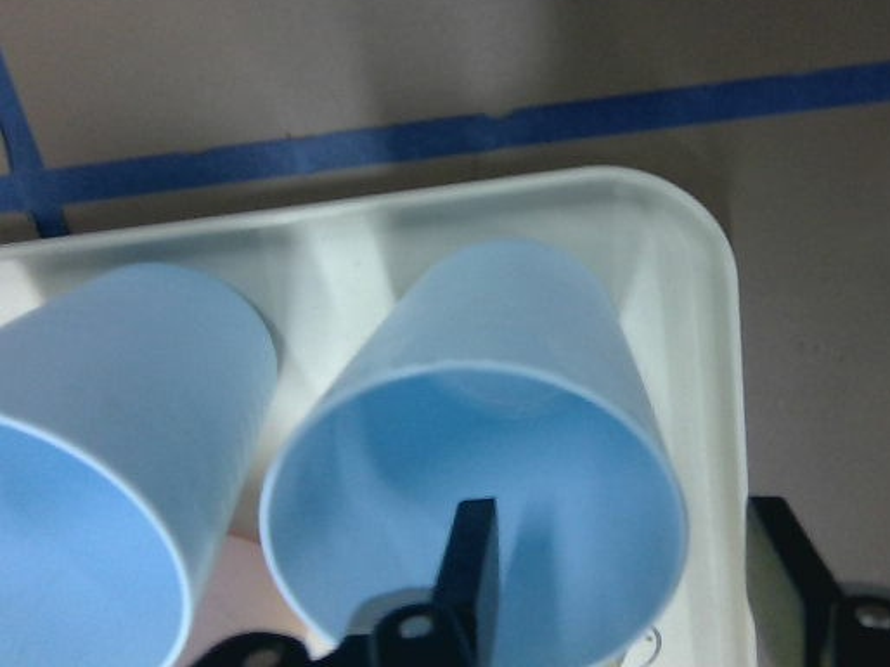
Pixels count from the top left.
1. How much more forward travel do the fingers need to be level with the pale blue IKEA cup seen at (x=483, y=409)? Measure in cm. Format: JSON
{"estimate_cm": 6.4}
2. After a 2.8 cm push forward along its pointing axis, is the end effector still shy of the cream tray seen at (x=703, y=252)? Format: JSON
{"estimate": true}
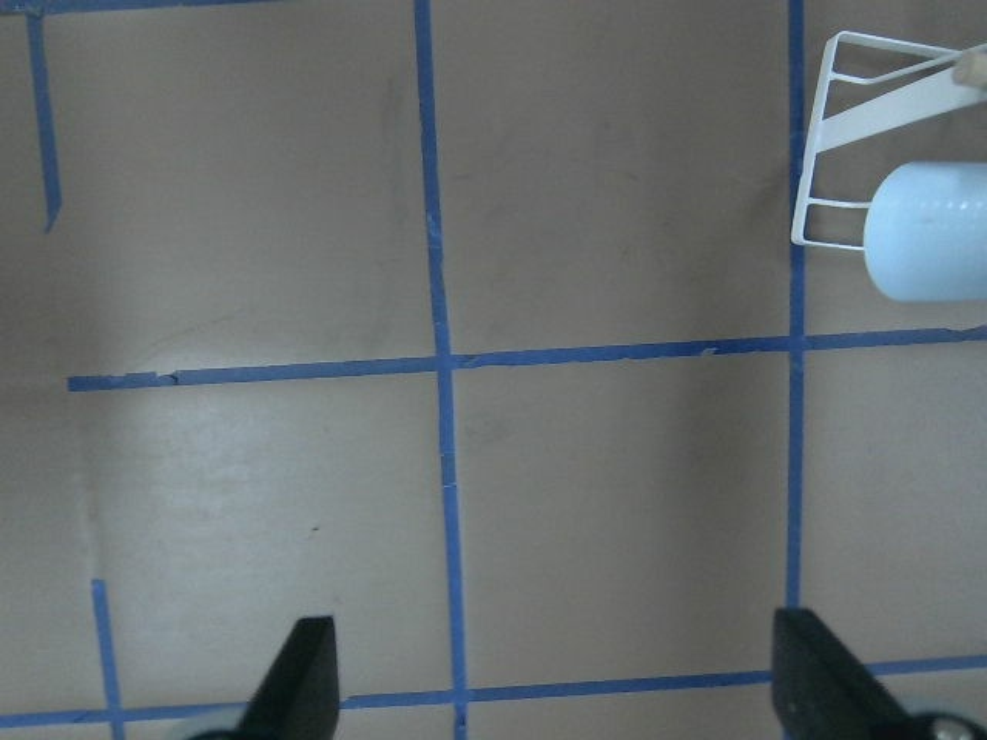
3. How much more forward travel do the fingers need to be level with the pale icy-blue tapered plastic tumbler seen at (x=932, y=232)? Measure in cm. Format: JSON
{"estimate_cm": 20.9}
